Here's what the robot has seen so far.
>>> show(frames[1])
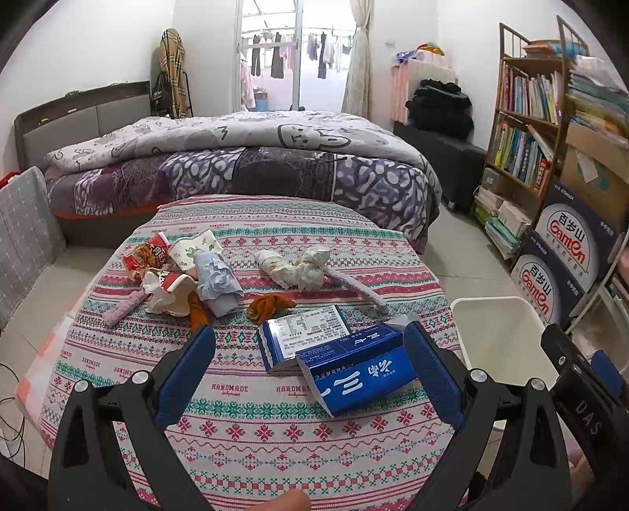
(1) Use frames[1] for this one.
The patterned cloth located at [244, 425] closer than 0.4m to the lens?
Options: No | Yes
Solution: Yes
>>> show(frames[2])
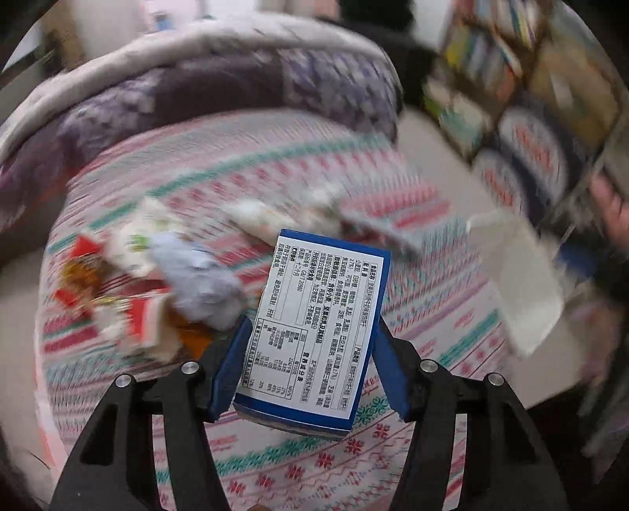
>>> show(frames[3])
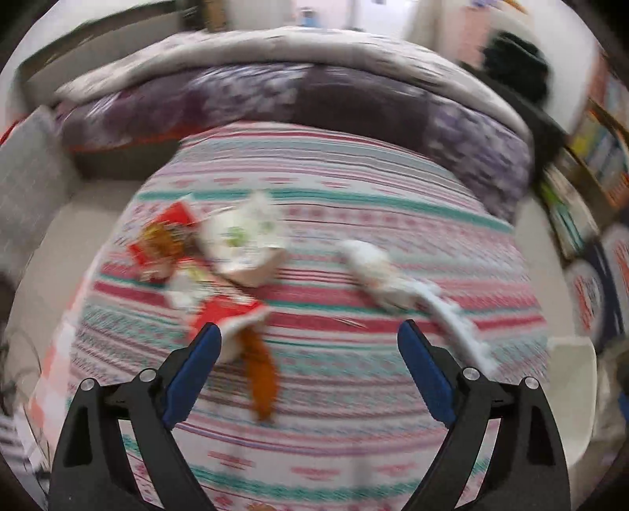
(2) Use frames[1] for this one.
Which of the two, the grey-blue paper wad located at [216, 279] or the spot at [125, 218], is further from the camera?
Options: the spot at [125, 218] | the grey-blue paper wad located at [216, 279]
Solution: the spot at [125, 218]
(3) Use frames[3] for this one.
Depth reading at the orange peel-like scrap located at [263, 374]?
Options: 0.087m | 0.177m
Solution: 0.177m
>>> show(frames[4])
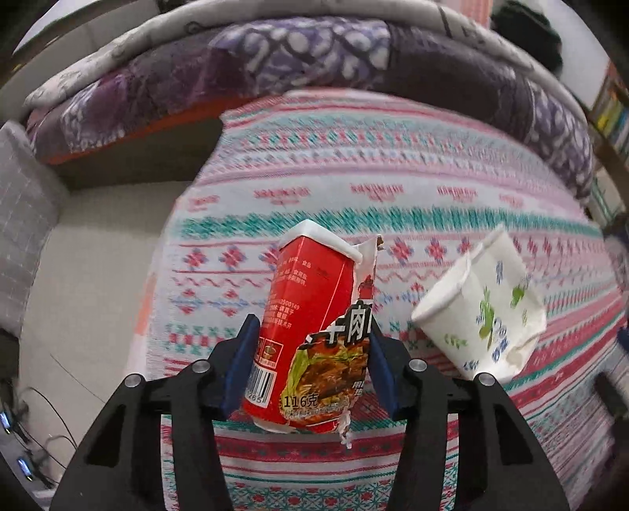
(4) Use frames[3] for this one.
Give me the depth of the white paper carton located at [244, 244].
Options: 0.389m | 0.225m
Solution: 0.225m
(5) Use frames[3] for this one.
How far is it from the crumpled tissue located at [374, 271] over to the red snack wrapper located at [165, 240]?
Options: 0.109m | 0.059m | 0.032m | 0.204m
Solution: 0.204m
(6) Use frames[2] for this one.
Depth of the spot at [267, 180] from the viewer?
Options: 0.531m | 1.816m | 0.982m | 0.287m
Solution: 0.287m
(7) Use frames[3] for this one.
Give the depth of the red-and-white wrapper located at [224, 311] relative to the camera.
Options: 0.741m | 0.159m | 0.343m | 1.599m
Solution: 0.159m
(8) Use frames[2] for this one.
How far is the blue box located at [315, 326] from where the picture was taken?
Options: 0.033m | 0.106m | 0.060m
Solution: 0.106m
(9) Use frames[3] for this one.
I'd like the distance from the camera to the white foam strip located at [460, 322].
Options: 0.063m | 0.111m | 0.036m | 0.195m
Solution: 0.195m
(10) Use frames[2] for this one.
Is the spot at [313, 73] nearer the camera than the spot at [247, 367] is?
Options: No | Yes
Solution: No
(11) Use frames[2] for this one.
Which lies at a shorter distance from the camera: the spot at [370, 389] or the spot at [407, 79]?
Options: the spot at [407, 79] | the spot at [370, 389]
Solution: the spot at [370, 389]
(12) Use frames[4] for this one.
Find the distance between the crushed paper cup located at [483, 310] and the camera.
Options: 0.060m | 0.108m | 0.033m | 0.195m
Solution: 0.108m
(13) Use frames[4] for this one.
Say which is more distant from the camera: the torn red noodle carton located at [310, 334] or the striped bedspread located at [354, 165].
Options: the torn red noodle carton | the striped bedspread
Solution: the striped bedspread
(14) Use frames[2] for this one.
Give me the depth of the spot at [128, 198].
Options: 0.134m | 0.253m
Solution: 0.253m
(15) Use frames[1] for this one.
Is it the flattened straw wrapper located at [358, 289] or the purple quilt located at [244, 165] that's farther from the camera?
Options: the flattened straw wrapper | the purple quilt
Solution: the purple quilt
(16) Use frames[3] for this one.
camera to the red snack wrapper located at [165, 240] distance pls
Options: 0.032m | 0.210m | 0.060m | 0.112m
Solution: 0.210m
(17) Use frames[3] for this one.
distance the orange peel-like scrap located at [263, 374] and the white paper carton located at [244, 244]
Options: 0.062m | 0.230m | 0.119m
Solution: 0.119m
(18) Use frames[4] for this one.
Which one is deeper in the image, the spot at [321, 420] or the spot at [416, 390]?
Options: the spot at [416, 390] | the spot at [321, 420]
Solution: the spot at [321, 420]
